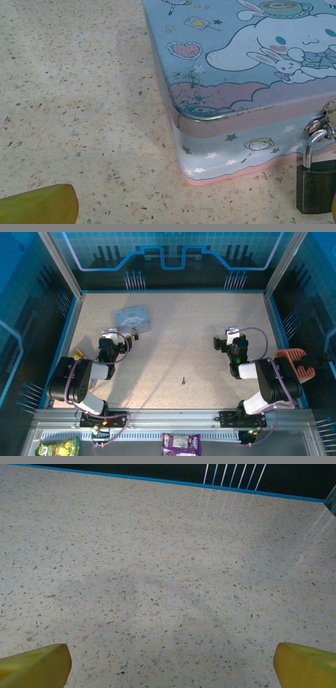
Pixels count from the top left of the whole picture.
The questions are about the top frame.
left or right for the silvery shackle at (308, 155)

right

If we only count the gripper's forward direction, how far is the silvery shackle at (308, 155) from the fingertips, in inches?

2.1

